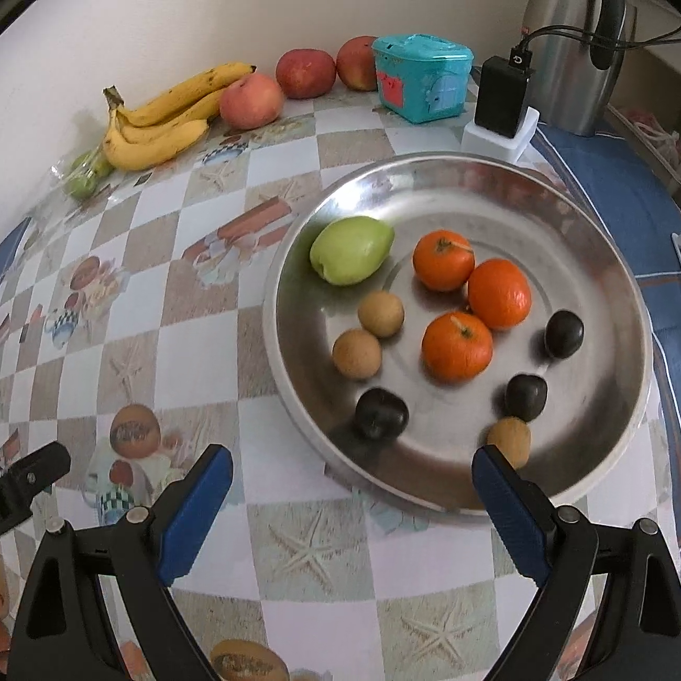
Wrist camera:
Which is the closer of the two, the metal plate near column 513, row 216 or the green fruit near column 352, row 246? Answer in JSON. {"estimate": "green fruit"}
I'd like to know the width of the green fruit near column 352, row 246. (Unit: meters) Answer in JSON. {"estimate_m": 0.039}
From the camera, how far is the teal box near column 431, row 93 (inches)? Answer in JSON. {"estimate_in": 8.6}
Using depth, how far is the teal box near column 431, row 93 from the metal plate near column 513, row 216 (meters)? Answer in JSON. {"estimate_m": 0.152}
